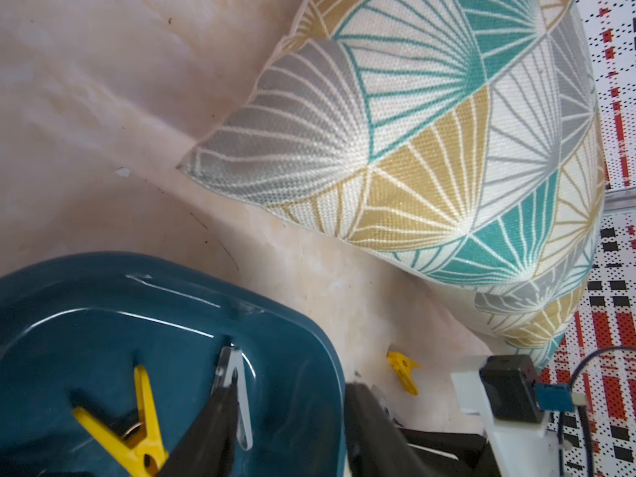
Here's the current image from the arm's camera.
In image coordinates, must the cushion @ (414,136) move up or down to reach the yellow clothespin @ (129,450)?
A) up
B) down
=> B)
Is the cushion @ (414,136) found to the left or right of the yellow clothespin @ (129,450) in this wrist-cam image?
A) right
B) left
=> A)
